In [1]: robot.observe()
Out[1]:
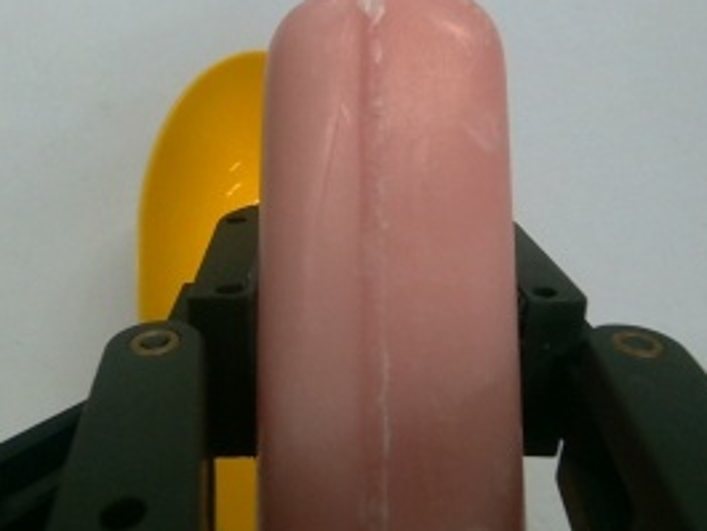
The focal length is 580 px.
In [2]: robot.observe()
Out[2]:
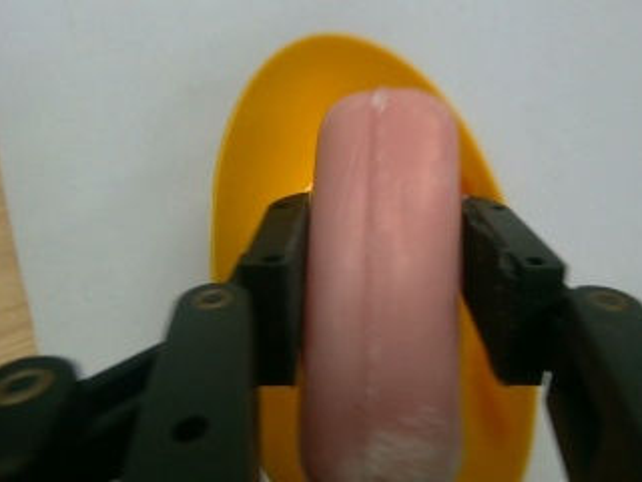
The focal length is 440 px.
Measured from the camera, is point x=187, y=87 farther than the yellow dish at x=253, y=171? Yes
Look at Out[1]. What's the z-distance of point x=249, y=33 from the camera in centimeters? Somewhere near 20.8 centimeters.
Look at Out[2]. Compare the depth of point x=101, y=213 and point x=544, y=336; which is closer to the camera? That would be point x=544, y=336.
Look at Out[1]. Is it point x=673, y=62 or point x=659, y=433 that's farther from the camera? Point x=673, y=62 lies farther out.
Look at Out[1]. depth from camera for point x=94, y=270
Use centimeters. I'd say 17.9 centimeters.
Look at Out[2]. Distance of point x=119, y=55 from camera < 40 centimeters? Yes
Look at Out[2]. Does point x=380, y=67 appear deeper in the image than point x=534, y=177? No
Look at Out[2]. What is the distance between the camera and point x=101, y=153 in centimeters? Looks like 17.0 centimeters.
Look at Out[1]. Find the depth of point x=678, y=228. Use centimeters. 20.6 centimeters from the camera.
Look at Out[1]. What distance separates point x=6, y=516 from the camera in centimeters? Point x=6, y=516 sits about 6.1 centimeters away.
